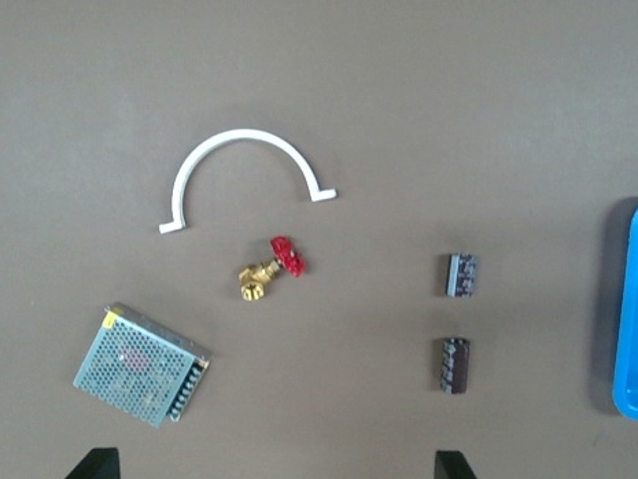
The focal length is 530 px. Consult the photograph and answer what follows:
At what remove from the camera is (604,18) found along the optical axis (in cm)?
60.8

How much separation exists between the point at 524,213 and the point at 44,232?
1.836ft

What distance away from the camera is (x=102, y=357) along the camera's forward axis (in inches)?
23.63

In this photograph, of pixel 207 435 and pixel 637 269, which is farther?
pixel 207 435

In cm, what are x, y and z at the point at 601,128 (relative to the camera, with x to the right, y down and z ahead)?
(32.1, -12.6, 61.7)

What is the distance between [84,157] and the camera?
609mm

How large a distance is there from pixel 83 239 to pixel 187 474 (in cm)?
31.5

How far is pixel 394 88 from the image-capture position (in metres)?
0.609

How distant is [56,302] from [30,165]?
161 mm

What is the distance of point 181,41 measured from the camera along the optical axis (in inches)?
23.65

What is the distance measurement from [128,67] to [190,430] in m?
0.431

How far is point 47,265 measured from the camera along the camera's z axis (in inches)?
24.35

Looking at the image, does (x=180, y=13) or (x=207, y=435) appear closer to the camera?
(x=180, y=13)

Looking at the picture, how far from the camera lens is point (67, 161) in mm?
609

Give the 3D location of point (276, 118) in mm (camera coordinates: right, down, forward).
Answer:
(-48, -135, 609)

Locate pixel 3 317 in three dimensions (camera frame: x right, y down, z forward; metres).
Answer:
(-0.378, 0.094, 0.622)

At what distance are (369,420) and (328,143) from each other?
1.104 ft

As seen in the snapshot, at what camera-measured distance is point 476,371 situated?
63.8 centimetres

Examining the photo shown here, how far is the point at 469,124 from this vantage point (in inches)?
24.17

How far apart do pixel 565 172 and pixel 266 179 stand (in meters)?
0.344
